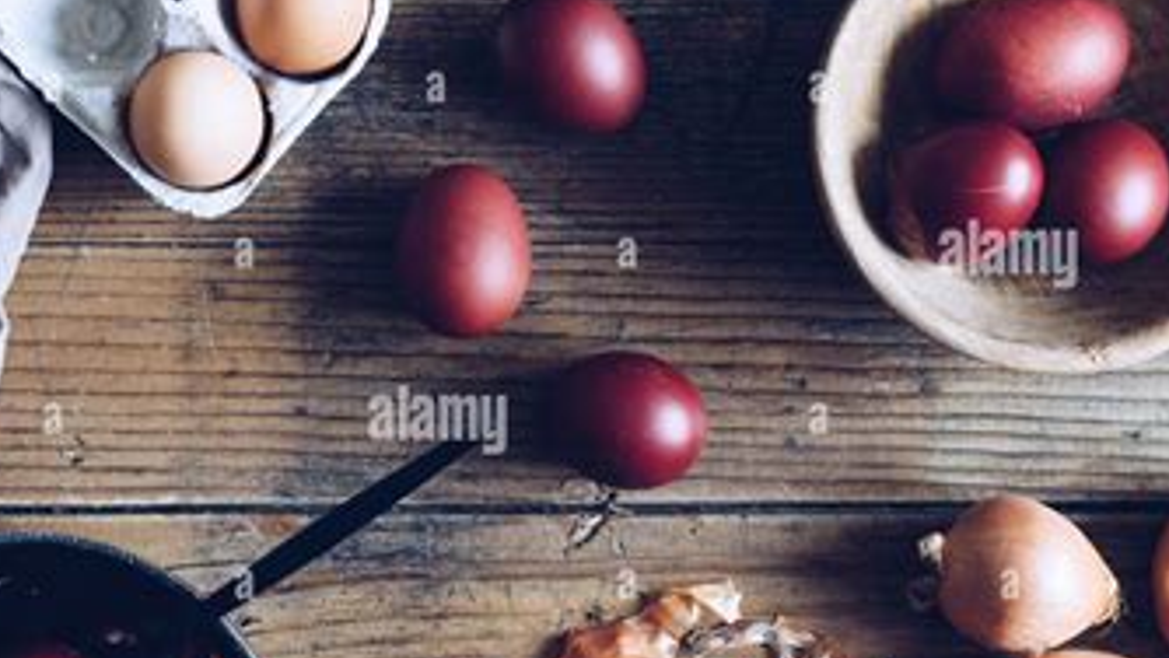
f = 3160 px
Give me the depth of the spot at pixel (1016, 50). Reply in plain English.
That's 98.3 centimeters.
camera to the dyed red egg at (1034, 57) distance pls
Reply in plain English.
Roughly 98.3 centimeters.
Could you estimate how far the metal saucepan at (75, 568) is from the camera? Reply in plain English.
The depth is 99.7 centimeters.
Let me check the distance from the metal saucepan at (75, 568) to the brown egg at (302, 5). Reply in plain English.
Roughly 19.2 centimeters in a straight line.
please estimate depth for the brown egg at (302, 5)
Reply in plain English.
It's roughly 99.8 centimeters from the lens.
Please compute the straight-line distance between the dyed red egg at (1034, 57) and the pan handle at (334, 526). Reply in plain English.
Straight line: 27.1 centimeters.
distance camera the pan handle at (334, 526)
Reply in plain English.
It's about 104.4 centimeters away.
